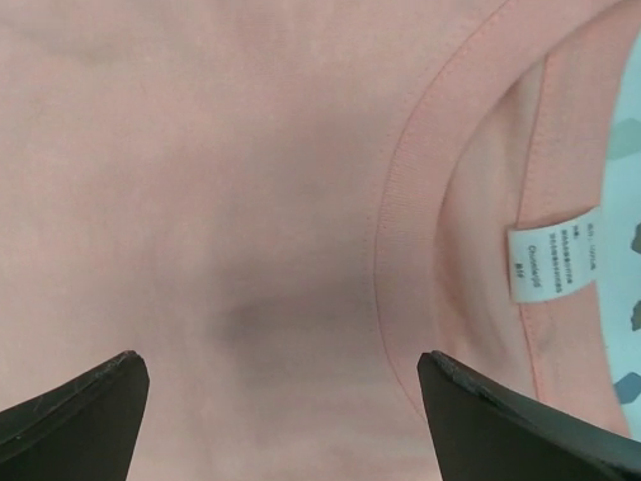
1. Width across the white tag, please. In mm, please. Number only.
30
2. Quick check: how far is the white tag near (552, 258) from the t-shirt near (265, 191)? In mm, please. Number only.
101
